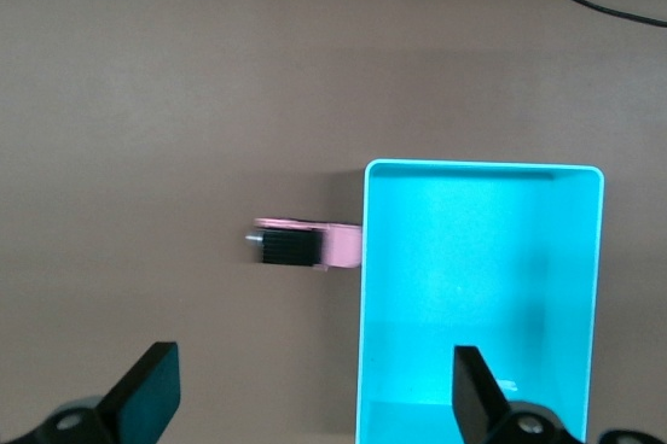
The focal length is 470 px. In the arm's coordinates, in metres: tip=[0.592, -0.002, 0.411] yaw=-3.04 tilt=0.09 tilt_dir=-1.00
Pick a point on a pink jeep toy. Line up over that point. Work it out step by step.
Pink jeep toy: pixel (309, 246)
Where the gripper would land: (352, 219)
Gap right in the image ≈ -0.048 m
Gap up in the image ≈ -0.026 m
Image right, in the arm's axes = (cos(yaw), sin(yaw)) = (cos(-3.04), sin(-3.04)) = (-0.995, -0.101)
Image up, in the arm's axes = (-sin(yaw), cos(yaw)) = (0.101, -0.995)
Move = gap right × image right + gap up × image up = -0.048 × (-0.995, -0.101) + (-0.026) × (0.101, -0.995) = (0.045, 0.031) m
Target = tip + move = (0.592, -0.002) + (0.045, 0.031) = (0.637, 0.029) m
Distance to move = √(0.045² + 0.031²) = 0.055 m
Already lined up (within 0.02 m)? 0.055 ≥ 0.02, so no
